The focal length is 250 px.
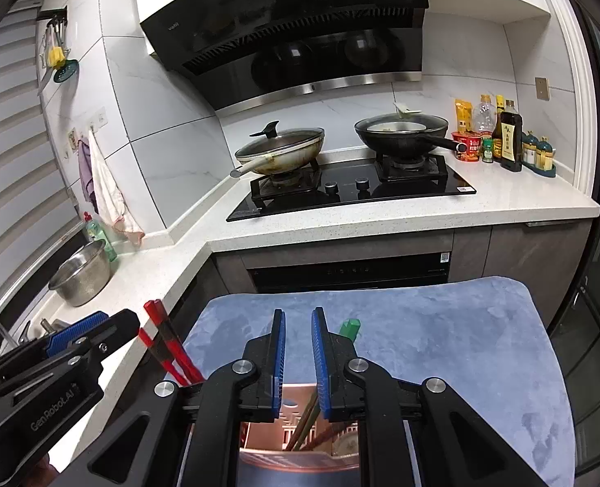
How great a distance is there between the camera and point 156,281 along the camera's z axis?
58.2 centimetres

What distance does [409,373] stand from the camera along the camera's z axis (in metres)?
0.307

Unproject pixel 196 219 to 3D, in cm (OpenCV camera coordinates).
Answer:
(-37.2, -9.1, 86.1)

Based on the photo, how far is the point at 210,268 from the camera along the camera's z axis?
2.365ft

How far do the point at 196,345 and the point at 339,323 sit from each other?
282mm

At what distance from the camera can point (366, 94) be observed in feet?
2.992

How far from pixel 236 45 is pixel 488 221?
95.5cm

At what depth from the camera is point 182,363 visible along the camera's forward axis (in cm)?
19.8

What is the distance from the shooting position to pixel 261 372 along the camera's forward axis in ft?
0.252

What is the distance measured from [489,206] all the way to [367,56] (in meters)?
0.679

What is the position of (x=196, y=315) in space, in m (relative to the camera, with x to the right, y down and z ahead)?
(-0.280, 0.193, 0.626)

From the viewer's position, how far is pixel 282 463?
0.617ft

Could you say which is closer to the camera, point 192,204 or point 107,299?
point 107,299

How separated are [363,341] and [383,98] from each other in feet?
3.179

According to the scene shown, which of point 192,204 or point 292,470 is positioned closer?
point 292,470

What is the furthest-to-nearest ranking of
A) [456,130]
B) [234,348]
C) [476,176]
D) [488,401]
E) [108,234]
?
[456,130] > [108,234] > [476,176] > [234,348] > [488,401]

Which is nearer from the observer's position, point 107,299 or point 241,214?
point 107,299

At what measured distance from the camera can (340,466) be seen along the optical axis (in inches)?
8.22

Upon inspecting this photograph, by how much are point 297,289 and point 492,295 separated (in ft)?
1.798

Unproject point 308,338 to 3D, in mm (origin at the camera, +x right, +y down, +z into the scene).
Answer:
(16, 161, 411)

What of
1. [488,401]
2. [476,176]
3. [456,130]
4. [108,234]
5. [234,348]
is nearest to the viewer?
[488,401]

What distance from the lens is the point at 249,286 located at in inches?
31.25

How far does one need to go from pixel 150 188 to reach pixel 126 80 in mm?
381
